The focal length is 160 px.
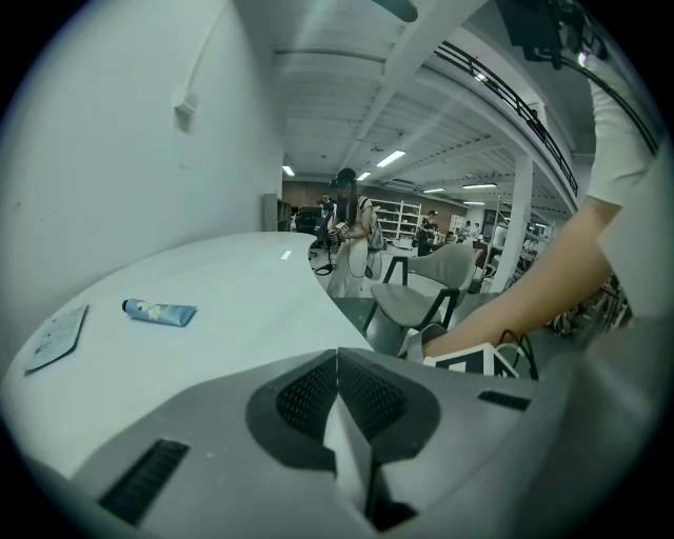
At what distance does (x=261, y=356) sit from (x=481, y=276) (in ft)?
13.742

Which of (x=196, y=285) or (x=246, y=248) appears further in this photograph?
(x=246, y=248)

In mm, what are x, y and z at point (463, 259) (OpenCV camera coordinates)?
(730, -66, 758)

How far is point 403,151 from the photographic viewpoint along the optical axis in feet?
8.188

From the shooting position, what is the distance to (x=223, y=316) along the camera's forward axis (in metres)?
0.173

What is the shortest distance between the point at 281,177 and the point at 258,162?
0.944 metres

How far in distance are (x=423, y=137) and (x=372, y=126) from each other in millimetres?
1058

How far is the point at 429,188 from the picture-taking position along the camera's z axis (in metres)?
4.322

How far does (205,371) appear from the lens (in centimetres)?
10.1

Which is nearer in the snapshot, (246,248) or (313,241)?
(246,248)

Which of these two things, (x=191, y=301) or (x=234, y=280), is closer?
(x=191, y=301)

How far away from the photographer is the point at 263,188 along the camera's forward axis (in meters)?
1.404

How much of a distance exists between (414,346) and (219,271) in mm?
384

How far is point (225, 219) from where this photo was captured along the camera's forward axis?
0.823m

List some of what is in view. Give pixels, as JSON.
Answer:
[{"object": "blue tube", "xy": [158, 311]}]

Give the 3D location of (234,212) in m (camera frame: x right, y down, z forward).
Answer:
(-0.665, -0.390, 0.911)

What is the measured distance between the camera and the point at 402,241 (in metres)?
4.582

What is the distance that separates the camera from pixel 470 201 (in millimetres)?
4151
